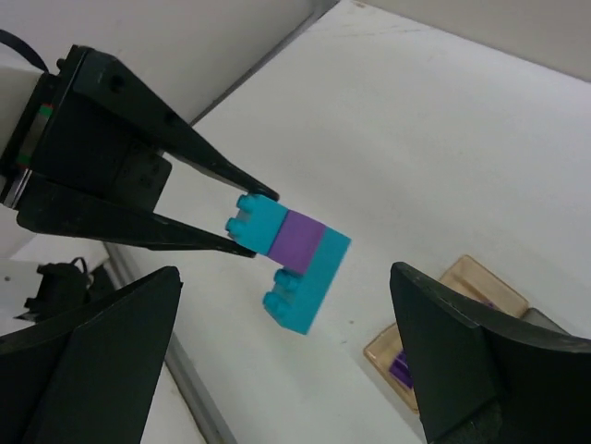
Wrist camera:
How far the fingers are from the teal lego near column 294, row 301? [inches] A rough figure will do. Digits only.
3
